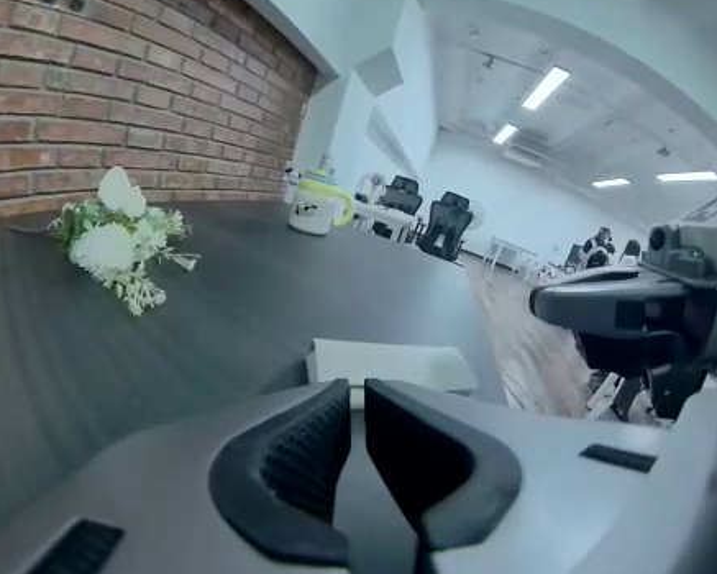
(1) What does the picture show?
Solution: A black-tipped gripper faces a dark table holding white flowers, a whitish cup with a yellow-green handle and a pale flat object, with an office-like room behind.
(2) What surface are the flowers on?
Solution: They are on a dark tabletop.
(3) Need the closer of the point at (x=391, y=363) and the spot at pixel (x=181, y=86) to the camera.
Solution: point at (x=391, y=363)
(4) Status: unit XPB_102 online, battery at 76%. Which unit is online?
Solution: The unit online is XPB_102.
